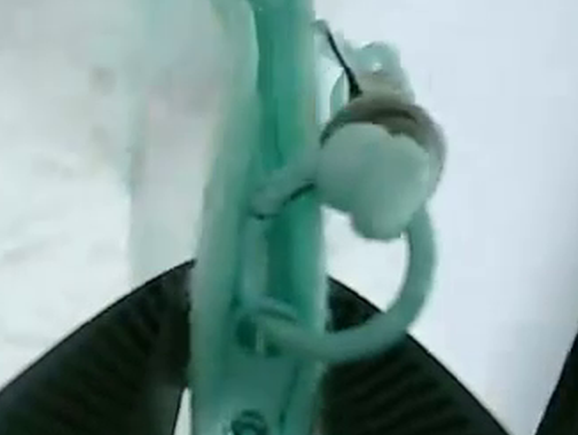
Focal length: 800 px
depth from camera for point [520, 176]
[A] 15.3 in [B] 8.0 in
A
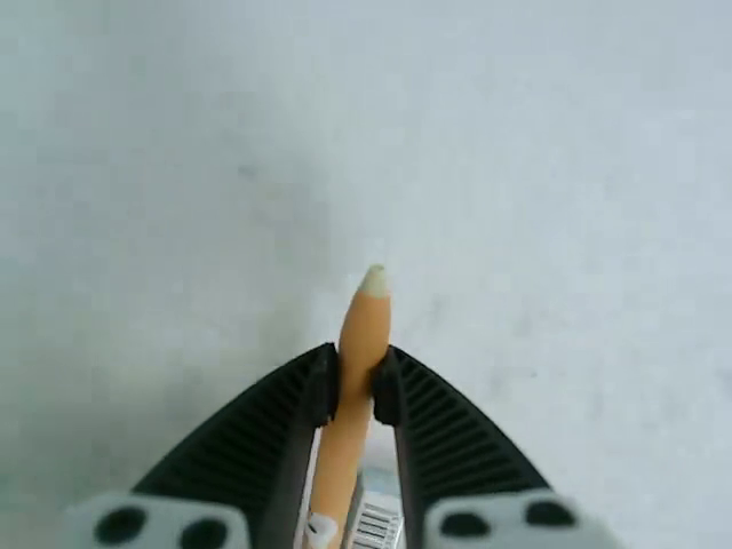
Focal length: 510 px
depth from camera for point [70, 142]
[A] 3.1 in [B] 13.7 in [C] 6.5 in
C
